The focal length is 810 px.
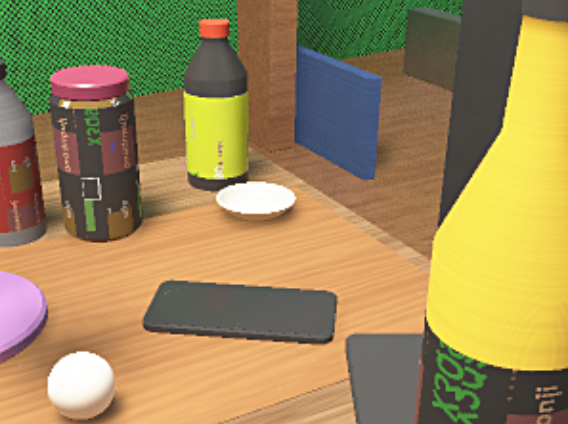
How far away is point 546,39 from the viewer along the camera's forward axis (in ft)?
0.976

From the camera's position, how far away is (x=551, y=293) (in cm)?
31.1

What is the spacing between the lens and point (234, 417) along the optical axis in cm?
52.6

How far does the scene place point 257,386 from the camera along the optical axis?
0.557 metres

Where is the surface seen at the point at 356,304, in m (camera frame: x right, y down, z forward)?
(0.060, 0.076, 0.660)

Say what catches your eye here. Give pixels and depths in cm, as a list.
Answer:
- phone [241, 312]: 63.1 cm
- jar [96, 151]: 71.4 cm
- bottle [513, 323]: 31.9 cm

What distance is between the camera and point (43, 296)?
63.9 centimetres

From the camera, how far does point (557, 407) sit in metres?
0.336

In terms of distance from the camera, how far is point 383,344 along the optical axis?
1.944 feet

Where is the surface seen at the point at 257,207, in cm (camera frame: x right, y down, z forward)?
(-2.7, -0.4, 82.6)

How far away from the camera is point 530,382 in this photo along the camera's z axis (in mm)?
328
